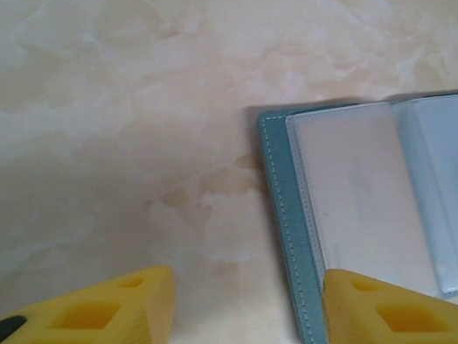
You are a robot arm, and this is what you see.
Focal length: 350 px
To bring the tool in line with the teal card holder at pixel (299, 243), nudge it right.
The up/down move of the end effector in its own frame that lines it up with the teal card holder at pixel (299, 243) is 0.024 meters down.
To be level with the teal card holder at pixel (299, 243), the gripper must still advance 0.046 meters.
